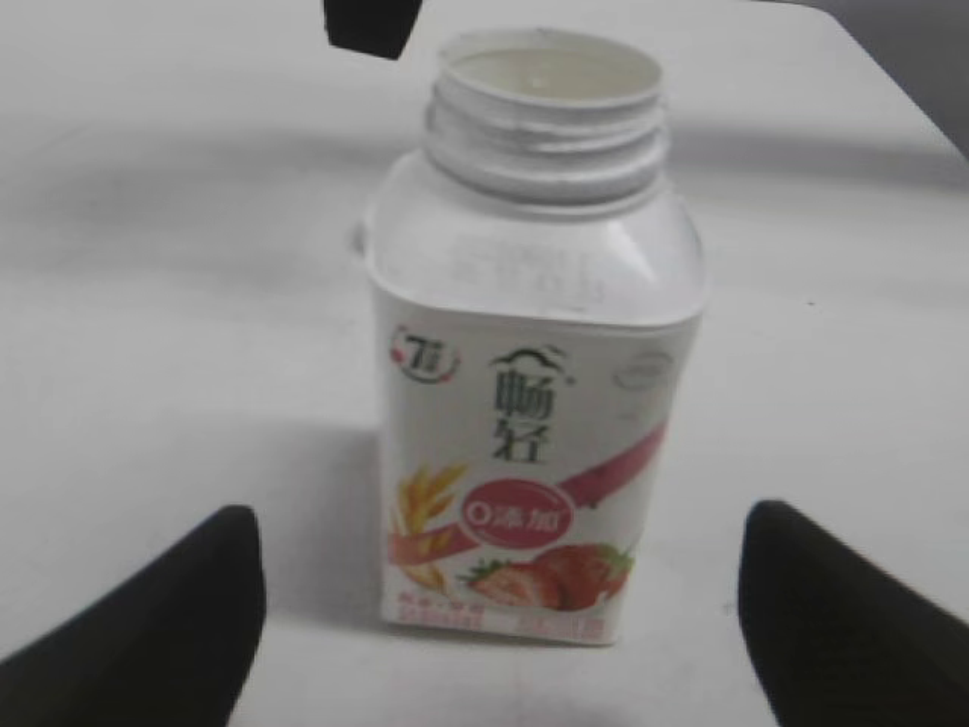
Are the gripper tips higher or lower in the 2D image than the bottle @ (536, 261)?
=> lower
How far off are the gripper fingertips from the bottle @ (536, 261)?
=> approx 4.7 centimeters
